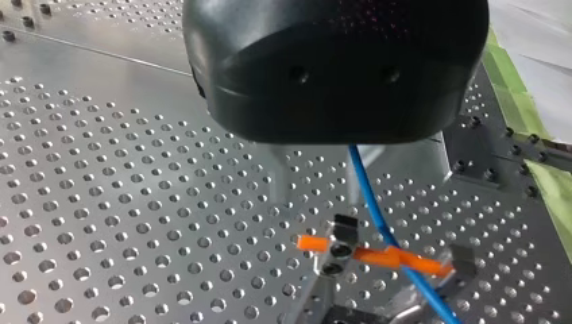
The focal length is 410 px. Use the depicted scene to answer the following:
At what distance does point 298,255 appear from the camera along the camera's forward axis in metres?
0.28

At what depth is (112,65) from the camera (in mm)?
378

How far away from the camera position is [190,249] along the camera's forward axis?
264 mm

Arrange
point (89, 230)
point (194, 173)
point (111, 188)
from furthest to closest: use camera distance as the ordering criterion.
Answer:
point (194, 173) > point (111, 188) > point (89, 230)

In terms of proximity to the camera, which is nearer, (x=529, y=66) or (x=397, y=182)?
(x=397, y=182)

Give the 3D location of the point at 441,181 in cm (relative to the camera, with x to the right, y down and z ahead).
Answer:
(13.4, 0.6, 36.5)

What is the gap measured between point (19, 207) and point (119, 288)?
8.7 centimetres

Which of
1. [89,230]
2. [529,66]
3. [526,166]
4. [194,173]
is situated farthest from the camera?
[529,66]

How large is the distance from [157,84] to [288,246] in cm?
20.0

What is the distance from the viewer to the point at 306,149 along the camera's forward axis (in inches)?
13.99

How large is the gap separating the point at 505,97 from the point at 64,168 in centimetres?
47.8

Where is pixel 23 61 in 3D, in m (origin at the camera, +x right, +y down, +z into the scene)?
(-0.231, -0.098, 0.355)

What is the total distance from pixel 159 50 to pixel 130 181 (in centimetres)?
17.6

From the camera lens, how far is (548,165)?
42.1cm

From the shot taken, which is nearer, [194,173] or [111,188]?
[111,188]

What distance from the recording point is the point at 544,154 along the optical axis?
426 millimetres

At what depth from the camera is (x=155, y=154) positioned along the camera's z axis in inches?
12.34

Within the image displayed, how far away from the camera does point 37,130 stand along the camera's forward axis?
0.30m

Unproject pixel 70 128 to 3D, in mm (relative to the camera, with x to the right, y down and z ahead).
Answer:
(-167, -35, 313)

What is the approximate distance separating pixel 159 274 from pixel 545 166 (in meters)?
0.38

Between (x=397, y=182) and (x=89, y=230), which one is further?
(x=397, y=182)

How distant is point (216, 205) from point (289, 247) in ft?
0.20

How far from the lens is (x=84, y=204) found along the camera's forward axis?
0.27 m
